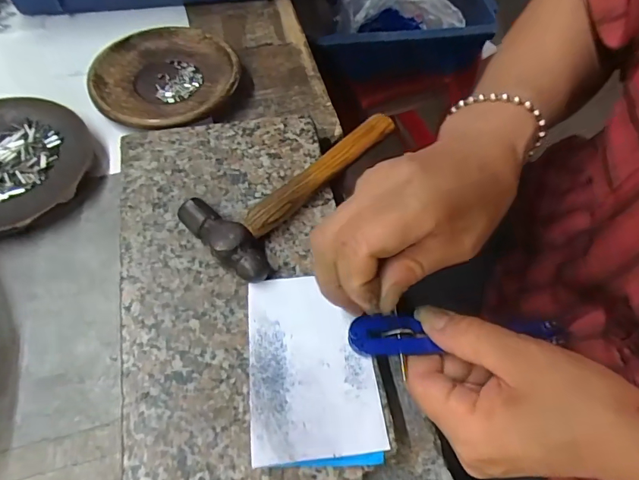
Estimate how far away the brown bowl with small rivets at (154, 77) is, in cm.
35.6
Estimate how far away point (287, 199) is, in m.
0.271
